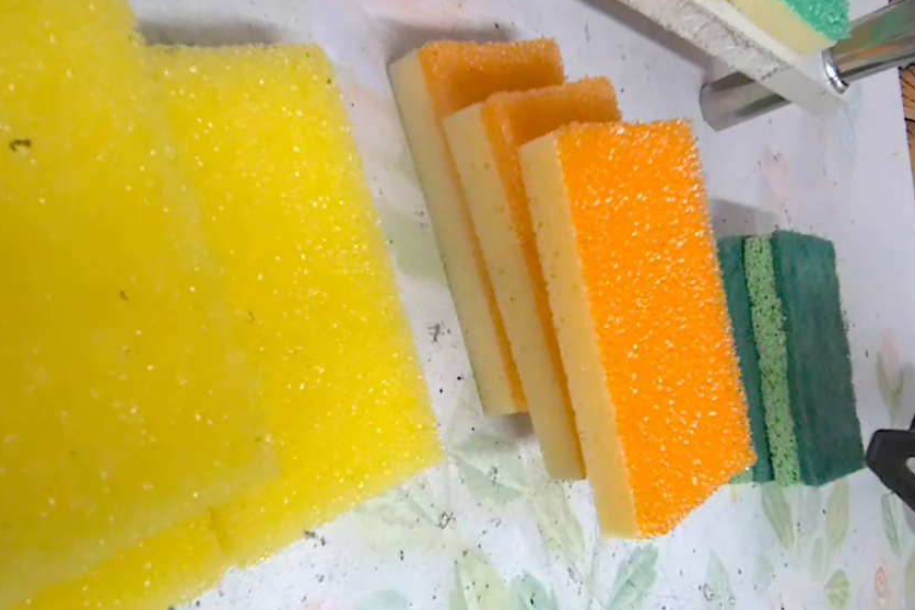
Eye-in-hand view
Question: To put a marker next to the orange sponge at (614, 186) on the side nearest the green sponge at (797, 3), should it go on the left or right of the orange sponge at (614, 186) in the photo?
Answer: Right.

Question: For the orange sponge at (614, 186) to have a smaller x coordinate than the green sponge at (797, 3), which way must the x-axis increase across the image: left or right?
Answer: Right.

